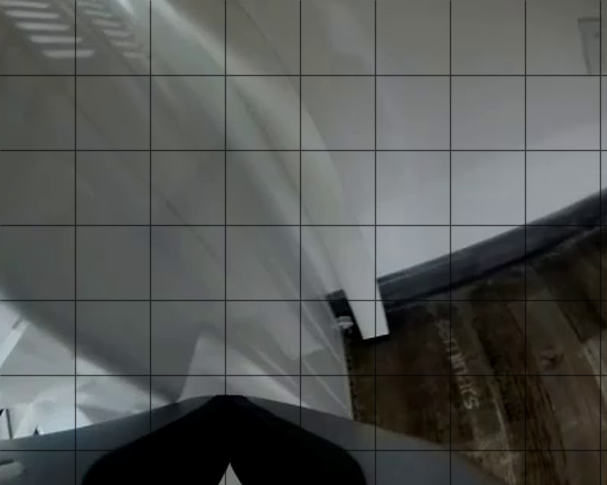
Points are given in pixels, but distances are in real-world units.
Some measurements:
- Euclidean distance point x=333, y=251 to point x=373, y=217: 9.9 cm
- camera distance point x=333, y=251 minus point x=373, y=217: -5.0 cm
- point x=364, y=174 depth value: 33.8 cm
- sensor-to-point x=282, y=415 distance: 7.6 cm
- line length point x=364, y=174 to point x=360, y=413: 39.1 cm
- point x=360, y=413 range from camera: 36.4 cm
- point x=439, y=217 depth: 38.6 cm
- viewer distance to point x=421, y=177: 34.6 cm
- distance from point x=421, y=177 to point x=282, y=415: 36.2 cm
